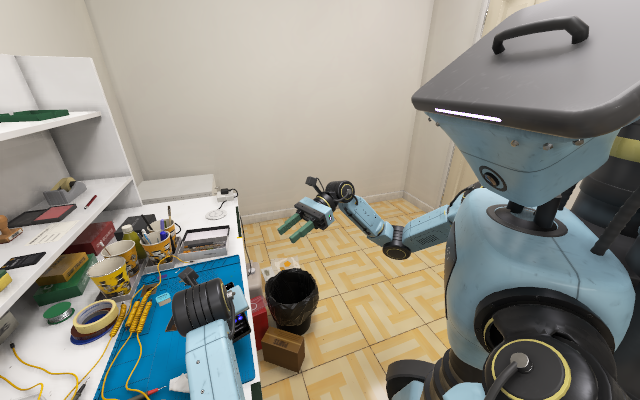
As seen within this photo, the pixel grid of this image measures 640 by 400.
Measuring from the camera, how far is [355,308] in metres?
1.591

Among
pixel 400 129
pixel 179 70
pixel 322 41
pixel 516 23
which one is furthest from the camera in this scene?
pixel 400 129

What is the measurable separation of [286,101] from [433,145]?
1566 mm

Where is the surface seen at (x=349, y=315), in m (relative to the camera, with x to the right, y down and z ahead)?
(0.187, 0.732, 1.542)

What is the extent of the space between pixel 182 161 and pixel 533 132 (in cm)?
236.8

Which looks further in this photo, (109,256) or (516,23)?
(109,256)

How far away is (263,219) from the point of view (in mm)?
2597

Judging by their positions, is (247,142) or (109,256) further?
(247,142)

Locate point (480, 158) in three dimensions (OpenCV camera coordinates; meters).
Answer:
(0.220, -0.057, 0.334)

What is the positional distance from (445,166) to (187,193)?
7.652 ft

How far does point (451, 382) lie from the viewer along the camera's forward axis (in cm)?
52.7

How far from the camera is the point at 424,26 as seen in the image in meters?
2.358

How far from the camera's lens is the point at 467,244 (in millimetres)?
365

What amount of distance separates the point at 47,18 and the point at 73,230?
1.210m

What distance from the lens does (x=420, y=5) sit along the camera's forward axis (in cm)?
226.6

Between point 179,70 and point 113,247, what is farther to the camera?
point 179,70

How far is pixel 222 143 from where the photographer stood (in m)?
2.169

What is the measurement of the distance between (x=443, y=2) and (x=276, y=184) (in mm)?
2277

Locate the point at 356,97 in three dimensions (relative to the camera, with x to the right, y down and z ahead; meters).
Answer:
(0.362, -1.018, 2.415)

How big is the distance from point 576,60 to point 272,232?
2.341 m

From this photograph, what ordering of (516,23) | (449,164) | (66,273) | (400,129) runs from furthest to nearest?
(400,129) → (449,164) → (66,273) → (516,23)

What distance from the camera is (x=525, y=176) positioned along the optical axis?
281 millimetres

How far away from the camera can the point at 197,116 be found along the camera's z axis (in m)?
2.020
